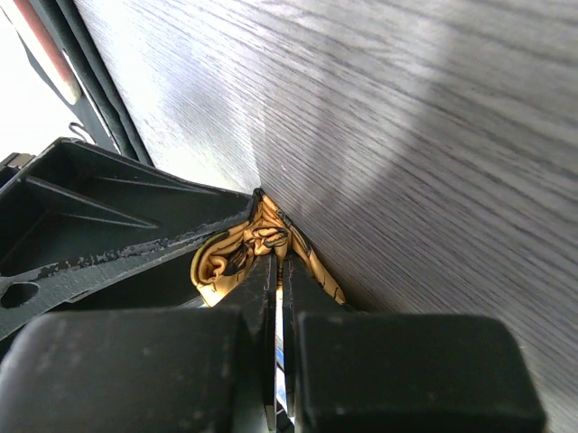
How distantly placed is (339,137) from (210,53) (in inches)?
2.24

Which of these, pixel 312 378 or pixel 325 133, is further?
pixel 325 133

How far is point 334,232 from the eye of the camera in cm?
11.5

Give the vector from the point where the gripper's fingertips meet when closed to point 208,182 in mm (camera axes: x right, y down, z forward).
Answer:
(-46, -38, 59)

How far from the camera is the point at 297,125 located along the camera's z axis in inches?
3.81

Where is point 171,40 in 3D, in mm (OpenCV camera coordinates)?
(-45, -66, 131)

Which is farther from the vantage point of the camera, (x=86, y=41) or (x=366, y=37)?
(x=86, y=41)

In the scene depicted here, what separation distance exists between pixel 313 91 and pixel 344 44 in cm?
1.7

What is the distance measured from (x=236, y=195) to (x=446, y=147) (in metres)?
0.094

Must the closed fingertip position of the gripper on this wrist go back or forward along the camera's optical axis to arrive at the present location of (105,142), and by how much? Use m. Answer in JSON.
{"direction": "forward", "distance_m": 0.280}

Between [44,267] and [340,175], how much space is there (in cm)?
9.4

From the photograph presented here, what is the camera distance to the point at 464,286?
0.260 ft

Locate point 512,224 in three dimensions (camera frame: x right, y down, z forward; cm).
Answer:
(3.8, 0.1, 6.0)

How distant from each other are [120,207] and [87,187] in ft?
0.068

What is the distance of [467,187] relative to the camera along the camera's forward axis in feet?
0.209

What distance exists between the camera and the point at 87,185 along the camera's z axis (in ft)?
0.473

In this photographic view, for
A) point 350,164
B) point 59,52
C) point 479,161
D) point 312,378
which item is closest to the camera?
point 312,378

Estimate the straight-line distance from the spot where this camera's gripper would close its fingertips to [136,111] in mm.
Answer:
174

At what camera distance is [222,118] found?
13.5cm

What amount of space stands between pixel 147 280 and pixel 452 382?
147 mm

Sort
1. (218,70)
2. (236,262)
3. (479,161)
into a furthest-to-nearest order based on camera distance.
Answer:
1. (236,262)
2. (218,70)
3. (479,161)

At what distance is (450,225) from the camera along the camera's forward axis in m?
0.072

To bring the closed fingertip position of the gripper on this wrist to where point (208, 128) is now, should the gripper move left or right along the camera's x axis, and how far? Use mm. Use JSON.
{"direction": "left", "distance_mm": 33}

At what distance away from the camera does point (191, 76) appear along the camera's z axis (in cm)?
13.5

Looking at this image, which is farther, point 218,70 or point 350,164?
point 218,70

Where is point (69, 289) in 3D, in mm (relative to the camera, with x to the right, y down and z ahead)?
(-71, 24, 113)

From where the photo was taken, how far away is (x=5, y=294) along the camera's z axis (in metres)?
0.101
